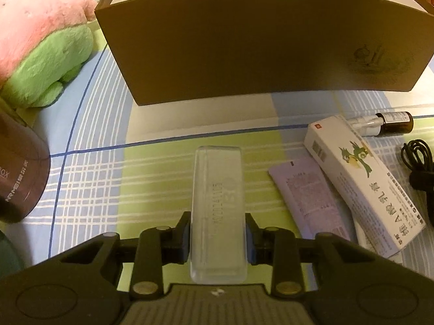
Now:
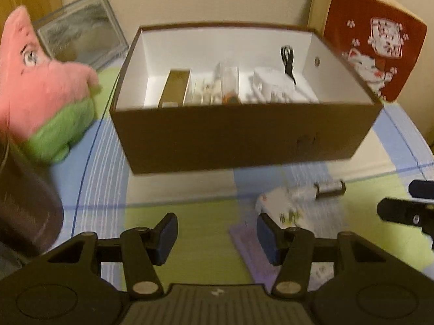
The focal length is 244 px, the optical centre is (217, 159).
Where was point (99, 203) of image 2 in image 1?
[93, 144]
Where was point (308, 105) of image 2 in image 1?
[370, 1]
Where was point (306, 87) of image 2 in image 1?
hidden
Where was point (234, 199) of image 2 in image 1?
[275, 130]
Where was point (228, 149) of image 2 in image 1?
[265, 60]
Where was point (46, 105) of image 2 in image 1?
[28, 32]
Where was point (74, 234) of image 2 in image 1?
[60, 189]
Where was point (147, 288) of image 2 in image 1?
on the gripper
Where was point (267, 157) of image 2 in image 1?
[316, 76]
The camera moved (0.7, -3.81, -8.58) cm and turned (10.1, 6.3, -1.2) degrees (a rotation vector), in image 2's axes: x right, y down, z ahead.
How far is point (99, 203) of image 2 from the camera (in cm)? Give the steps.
In image 1: (93, 144)
Lens distortion: too large to triangulate
Depth by eye ~ 29.6 cm
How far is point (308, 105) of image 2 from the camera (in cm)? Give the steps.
In image 1: (370, 1)
Lens distortion: too large to triangulate
Depth by eye ~ 25.3 cm
